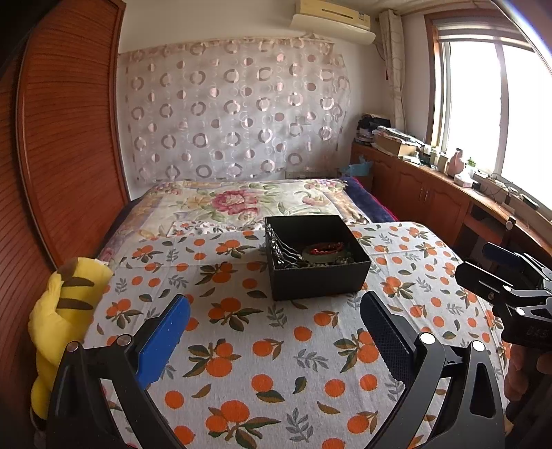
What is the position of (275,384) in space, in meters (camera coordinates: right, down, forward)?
(0.000, 0.149, 0.174)

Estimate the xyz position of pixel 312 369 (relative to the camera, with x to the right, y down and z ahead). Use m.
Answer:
(0.039, 0.141, 0.189)

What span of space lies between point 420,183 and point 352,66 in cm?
146.1

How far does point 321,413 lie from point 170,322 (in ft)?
0.558

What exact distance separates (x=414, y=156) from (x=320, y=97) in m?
1.067

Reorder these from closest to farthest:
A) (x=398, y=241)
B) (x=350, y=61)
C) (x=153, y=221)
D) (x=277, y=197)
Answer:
(x=398, y=241)
(x=153, y=221)
(x=277, y=197)
(x=350, y=61)

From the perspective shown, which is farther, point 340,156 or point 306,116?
point 340,156

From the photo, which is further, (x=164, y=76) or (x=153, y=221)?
(x=164, y=76)

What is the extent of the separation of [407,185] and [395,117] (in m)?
0.831

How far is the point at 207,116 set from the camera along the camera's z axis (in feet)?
5.624

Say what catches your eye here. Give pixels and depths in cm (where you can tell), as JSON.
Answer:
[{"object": "orange-print cloth", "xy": [262, 348], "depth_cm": 21.1}, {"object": "black open box", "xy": [321, 279], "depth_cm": 25.5}, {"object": "silver hair comb", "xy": [276, 248], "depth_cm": 26.3}, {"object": "low wooden cabinet", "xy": [431, 197], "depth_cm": 120.5}, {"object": "yellow striped plush toy", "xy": [59, 321]}, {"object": "red bracelet", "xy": [324, 247]}]

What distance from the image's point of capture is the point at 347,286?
27.0 cm

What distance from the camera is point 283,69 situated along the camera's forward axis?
1.576 meters

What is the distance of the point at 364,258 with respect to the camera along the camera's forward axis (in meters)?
0.266

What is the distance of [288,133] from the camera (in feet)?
6.408

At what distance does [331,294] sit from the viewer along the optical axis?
0.275 m

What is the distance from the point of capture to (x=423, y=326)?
0.217 m

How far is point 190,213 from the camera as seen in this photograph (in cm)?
104.8
